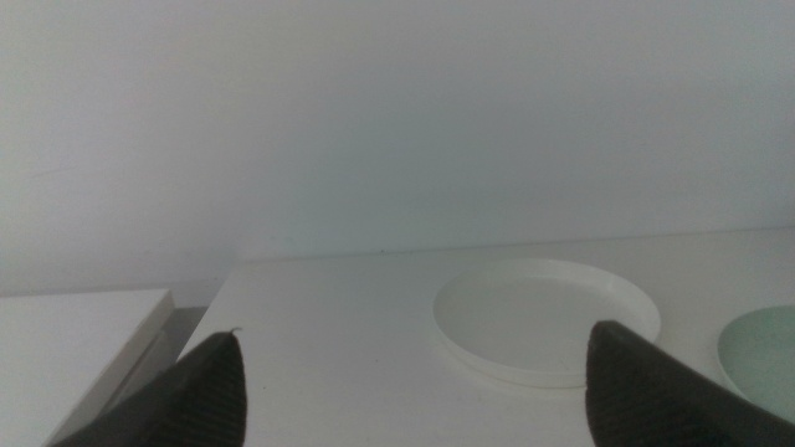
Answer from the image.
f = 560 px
How far off is the pale mint green bowl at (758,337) from whoever took this picture, in mm? Just the number. Answer: 437
right shift needed to reach the pale mint green bowl? Answer: Yes
